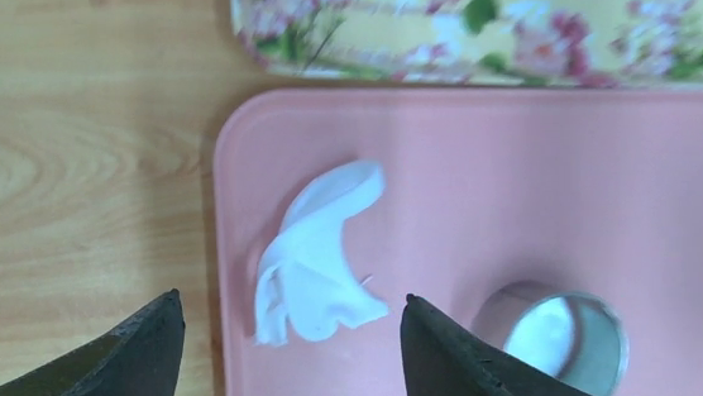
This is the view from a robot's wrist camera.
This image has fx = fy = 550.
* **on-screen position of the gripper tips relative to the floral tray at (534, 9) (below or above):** below
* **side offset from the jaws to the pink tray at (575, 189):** right by 15.4cm
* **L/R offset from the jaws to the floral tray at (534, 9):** right by 12.3cm
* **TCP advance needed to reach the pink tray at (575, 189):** 13.0cm
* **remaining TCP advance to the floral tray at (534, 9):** 18.9cm
